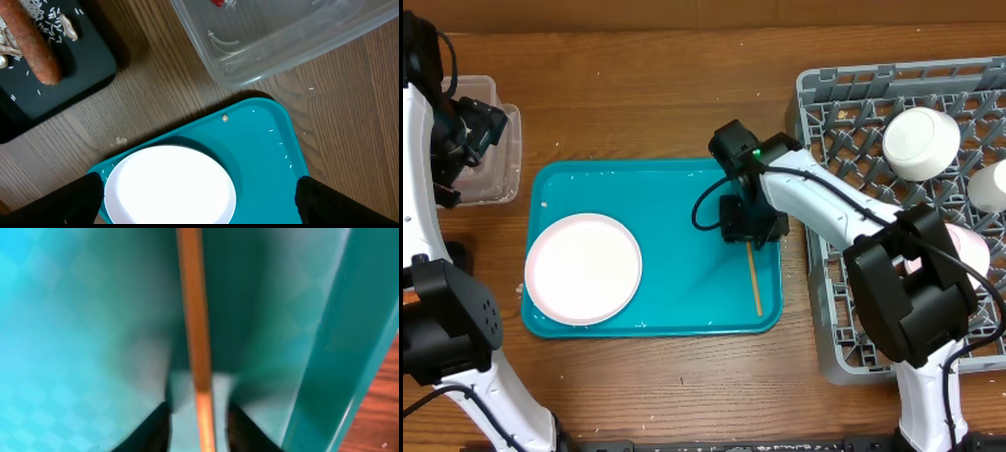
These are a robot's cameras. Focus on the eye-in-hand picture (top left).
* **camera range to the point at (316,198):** 7.9 cm
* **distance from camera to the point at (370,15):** 23.5 cm
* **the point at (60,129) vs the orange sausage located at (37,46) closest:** the orange sausage located at (37,46)
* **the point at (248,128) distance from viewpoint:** 27.6 cm
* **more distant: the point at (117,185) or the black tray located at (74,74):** the point at (117,185)
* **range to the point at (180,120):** 27.2 cm
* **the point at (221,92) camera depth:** 26.2 cm
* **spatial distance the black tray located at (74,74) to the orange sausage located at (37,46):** 4.4 cm
